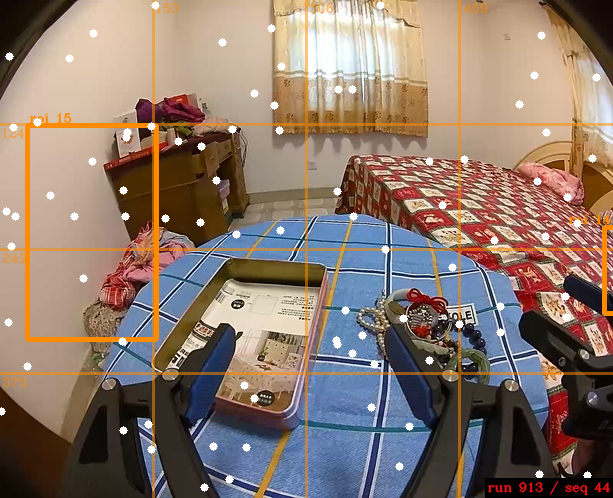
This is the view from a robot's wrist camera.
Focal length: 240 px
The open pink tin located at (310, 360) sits 0.209m from the camera.
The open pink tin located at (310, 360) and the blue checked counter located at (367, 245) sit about 0.254m from each other.
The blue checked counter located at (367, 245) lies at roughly 0.406m from the camera.
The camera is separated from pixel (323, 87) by 1.634m.
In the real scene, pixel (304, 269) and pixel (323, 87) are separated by 2.039m, point to point.
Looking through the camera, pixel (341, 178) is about 2.228m away.
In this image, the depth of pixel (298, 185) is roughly 2.256m.
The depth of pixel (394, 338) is 0.101m.
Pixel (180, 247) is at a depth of 1.089m.
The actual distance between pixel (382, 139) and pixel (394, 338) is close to 2.362m.
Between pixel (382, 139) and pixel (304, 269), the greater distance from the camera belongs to pixel (382, 139).
